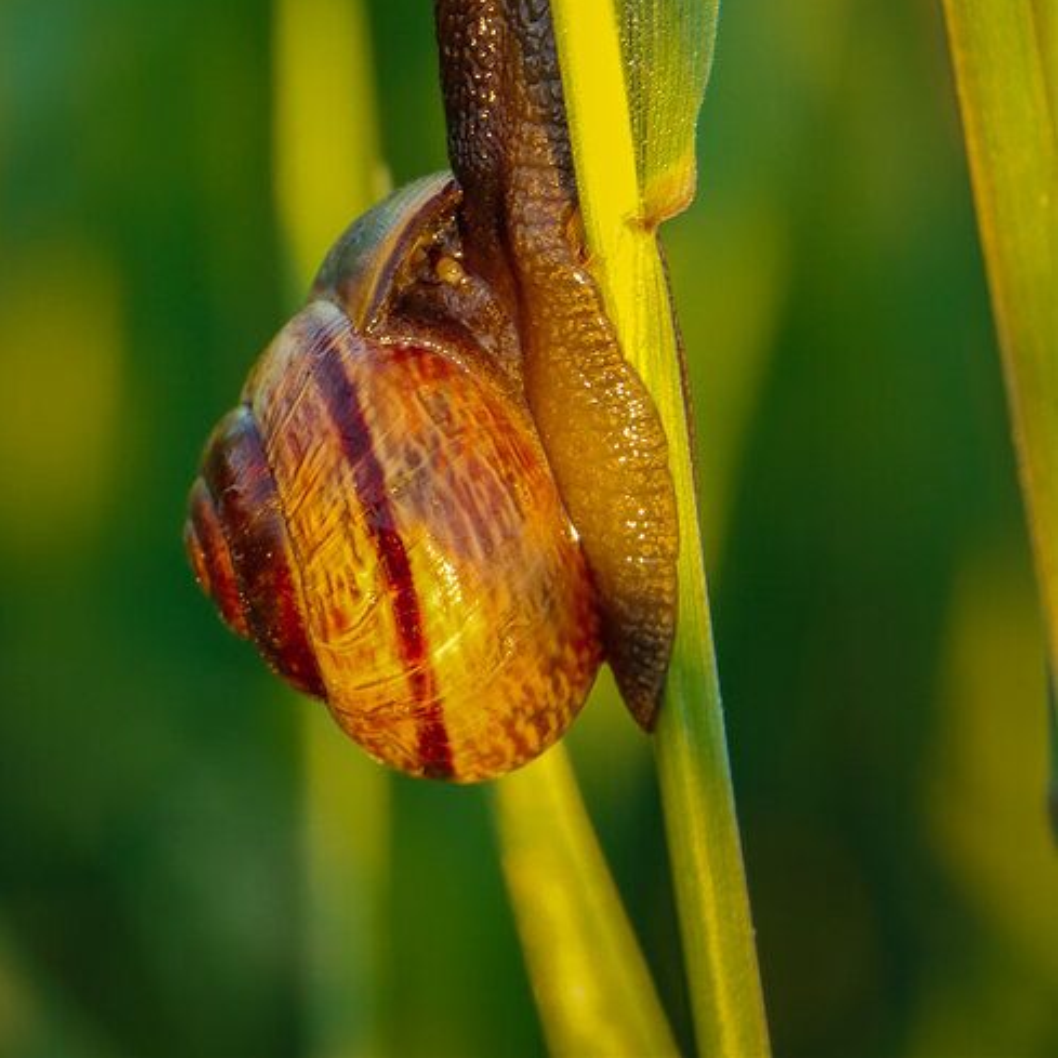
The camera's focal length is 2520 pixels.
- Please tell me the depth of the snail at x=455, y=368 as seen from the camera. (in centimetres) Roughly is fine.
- 8cm
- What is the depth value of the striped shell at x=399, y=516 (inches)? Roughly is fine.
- 3in
